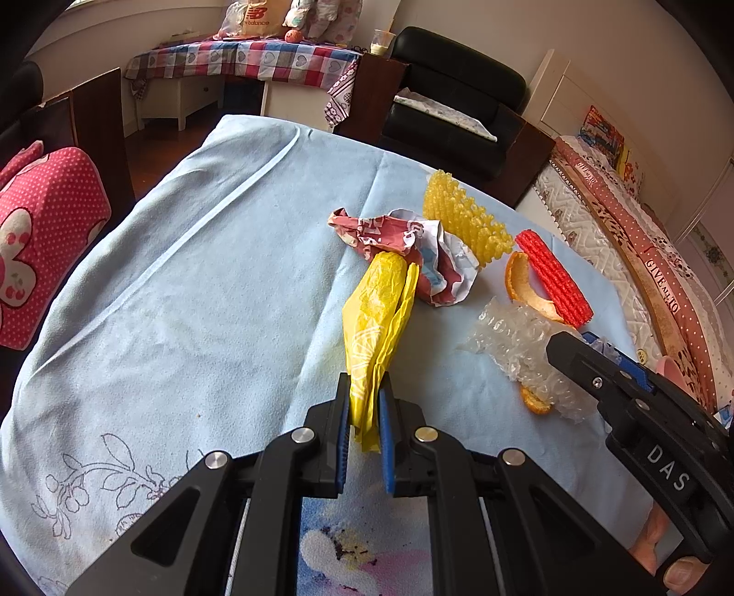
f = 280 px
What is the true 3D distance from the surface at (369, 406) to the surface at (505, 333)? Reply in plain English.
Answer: ~94 mm
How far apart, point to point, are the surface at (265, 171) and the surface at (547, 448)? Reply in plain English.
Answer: The distance is about 296 mm.
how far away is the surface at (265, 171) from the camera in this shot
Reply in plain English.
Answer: It's 205 mm away.
